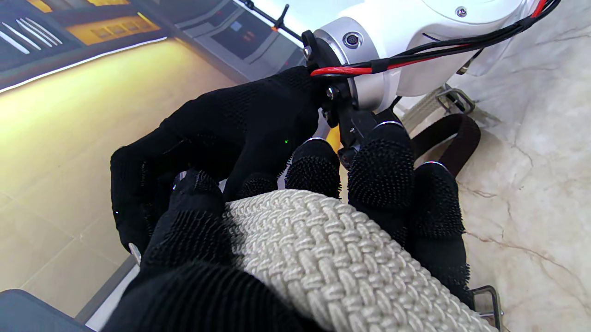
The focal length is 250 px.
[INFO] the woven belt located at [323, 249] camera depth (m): 0.064
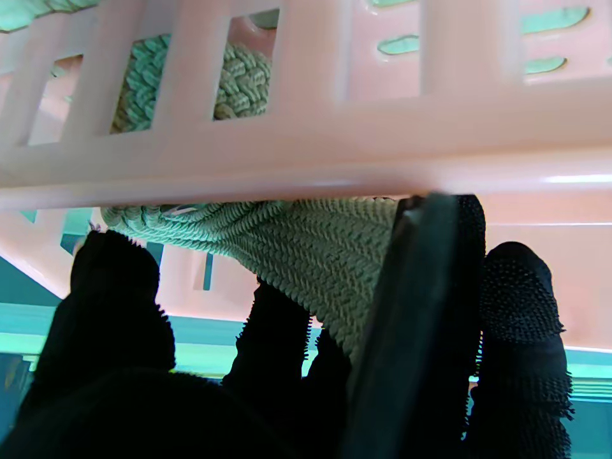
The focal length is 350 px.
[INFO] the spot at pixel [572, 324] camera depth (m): 0.135
